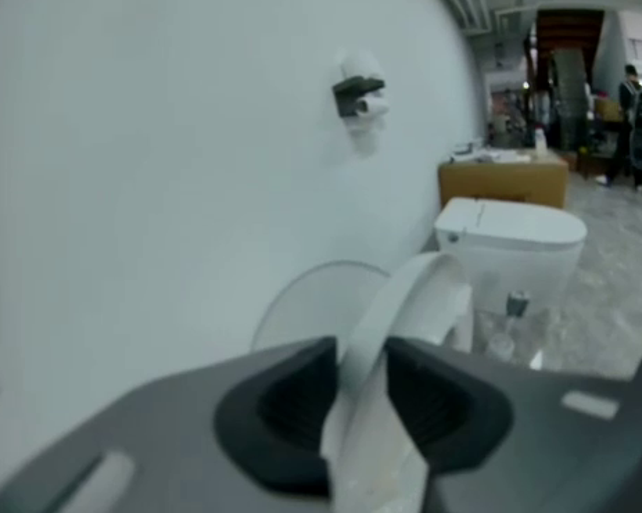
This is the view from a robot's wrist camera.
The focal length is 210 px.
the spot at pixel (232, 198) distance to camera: 0.405 m.
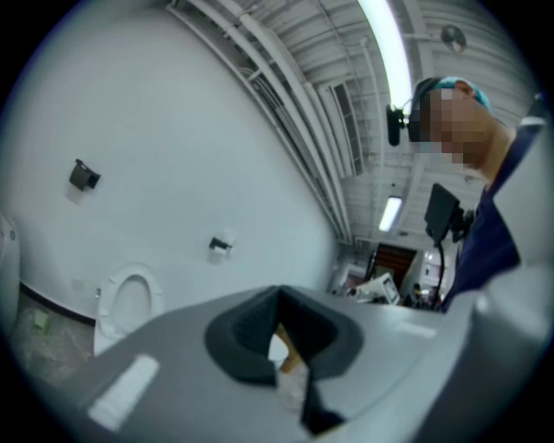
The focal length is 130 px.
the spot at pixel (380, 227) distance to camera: 2.259 m.
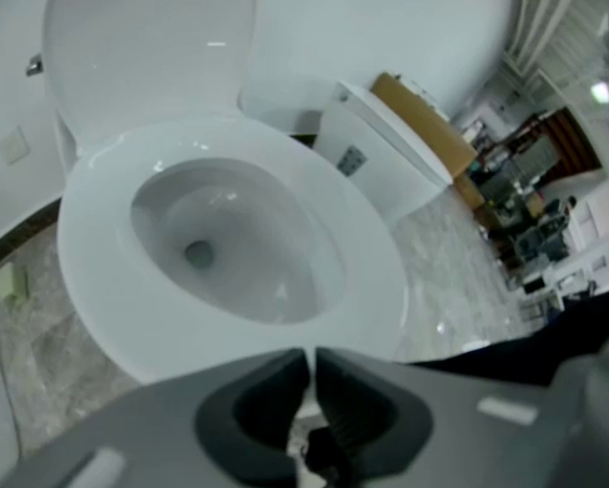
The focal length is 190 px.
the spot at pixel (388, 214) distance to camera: 0.870 m.
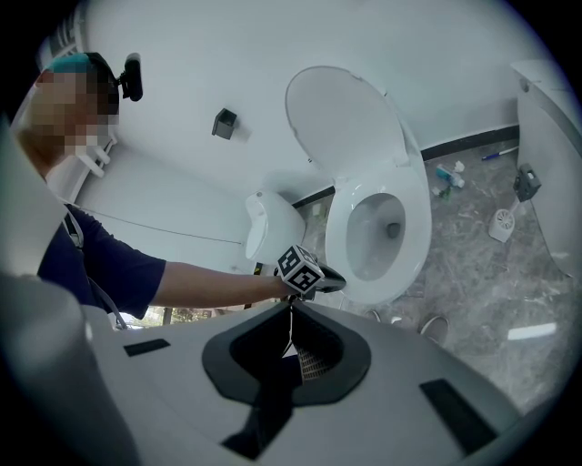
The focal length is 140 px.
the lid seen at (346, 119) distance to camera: 0.353 m.
